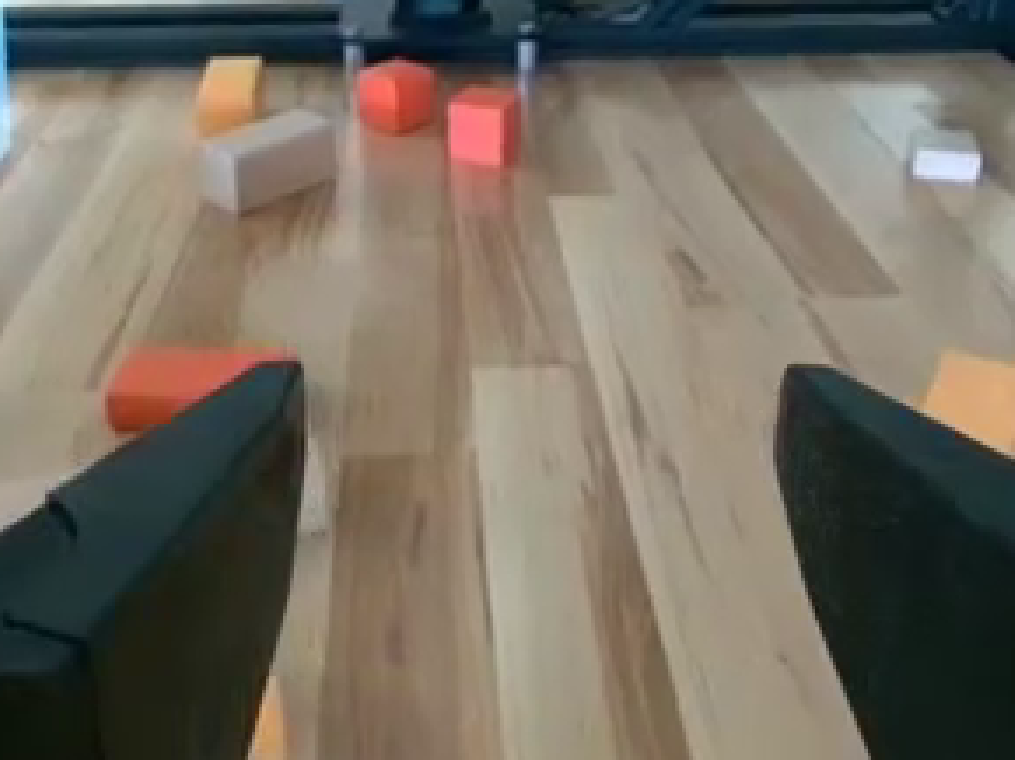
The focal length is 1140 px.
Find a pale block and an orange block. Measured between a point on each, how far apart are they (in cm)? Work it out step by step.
Pale block: pixel (267, 159), depth ≈ 51.7 cm
Orange block: pixel (166, 376), depth ≈ 37.5 cm
Gap across the image ≈ 8.0 cm
Depth gap = 51.7 - 37.5 = 14.2 cm
Distance = sqrt(gap across the image^2 + depth gap^2) = sqrt(8.0^2 + 14.2^2) = 16.3 cm
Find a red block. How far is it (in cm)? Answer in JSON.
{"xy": [488, 106], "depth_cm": 55.4}
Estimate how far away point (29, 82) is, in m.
0.672
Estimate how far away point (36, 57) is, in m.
0.702
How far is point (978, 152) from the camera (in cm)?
54.8
